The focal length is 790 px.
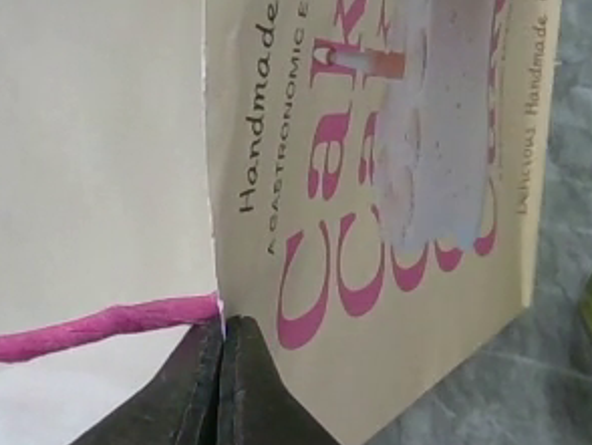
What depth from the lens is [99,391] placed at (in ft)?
0.787

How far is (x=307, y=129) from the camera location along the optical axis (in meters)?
0.165

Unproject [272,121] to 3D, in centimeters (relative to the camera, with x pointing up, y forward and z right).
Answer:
(1.9, 15.3, -0.5)

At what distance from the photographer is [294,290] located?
16.8 centimetres

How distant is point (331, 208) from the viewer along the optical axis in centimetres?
18.0

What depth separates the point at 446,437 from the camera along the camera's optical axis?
434mm

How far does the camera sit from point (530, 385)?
0.426m

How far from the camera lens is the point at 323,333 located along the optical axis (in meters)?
0.183

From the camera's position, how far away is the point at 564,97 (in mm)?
410

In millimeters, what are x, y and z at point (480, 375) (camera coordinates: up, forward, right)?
(-82, 429, 98)

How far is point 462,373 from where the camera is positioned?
430 mm

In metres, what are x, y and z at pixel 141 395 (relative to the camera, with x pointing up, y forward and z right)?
(-0.022, 0.101, -0.020)
